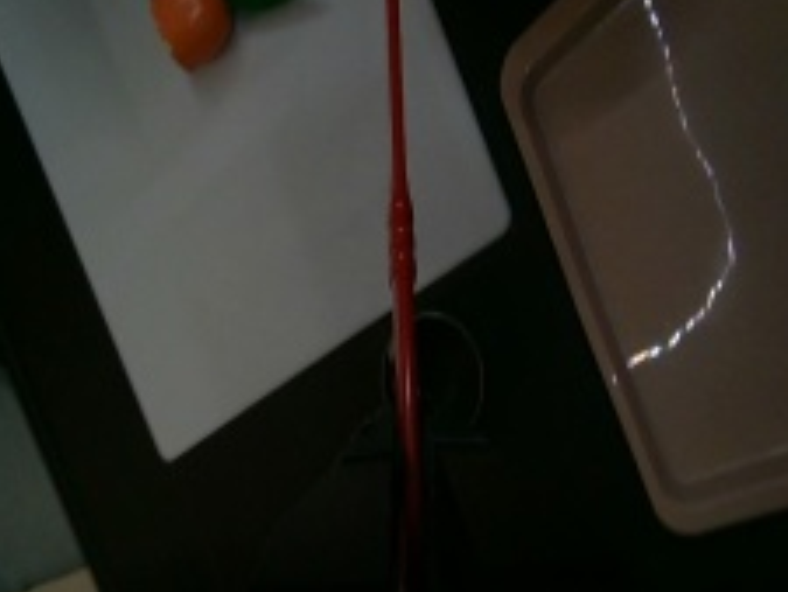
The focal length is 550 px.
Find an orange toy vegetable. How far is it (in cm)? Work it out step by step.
Position in the image: (190, 8)
Opposite edges: (159, 29), (226, 0)
Size in pixels = sqrt((226 - 159)**2 + (29 - 0)**2) = 73 px
Physical size ~ 4.1 cm
Depth = focal length * physical size / size in pixels = 550 * 4.1 / 73 = 30.9 cm
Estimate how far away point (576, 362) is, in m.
0.30
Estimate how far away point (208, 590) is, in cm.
40.5
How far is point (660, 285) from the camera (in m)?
0.28
